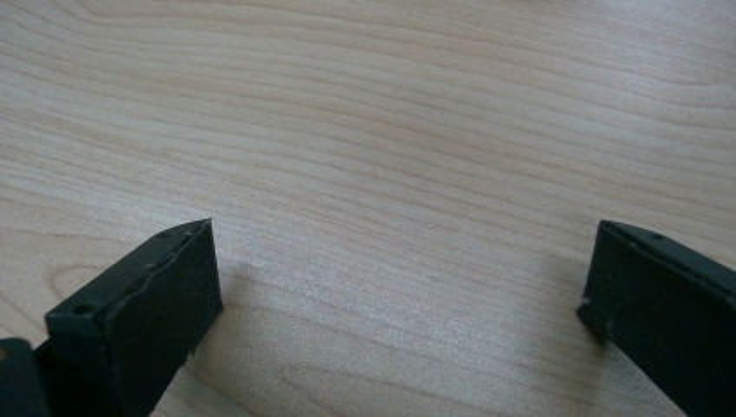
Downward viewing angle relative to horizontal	64 deg
